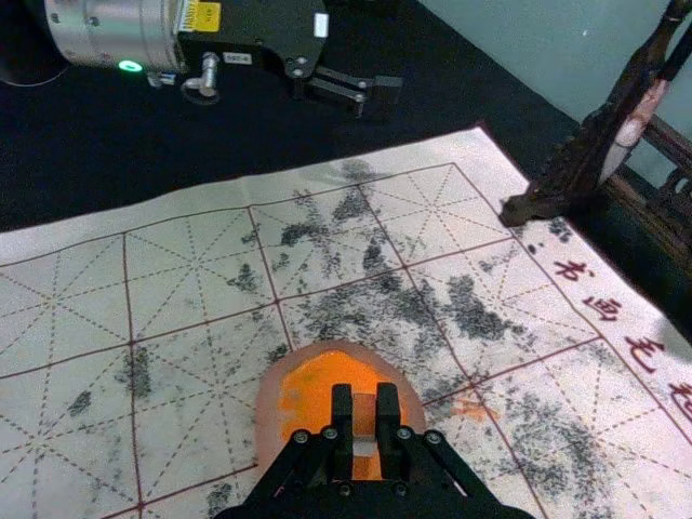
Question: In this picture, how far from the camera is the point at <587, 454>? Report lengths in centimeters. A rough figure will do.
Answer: 23 centimeters.

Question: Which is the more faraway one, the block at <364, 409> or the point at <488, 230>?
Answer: The point at <488, 230>.

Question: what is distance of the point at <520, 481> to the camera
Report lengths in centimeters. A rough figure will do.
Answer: 23 centimeters.

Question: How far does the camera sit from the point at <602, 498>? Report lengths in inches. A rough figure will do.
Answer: 9 inches.

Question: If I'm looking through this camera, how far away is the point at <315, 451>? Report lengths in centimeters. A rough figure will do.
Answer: 13 centimeters.

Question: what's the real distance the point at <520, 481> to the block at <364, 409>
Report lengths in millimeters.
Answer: 134 millimeters.

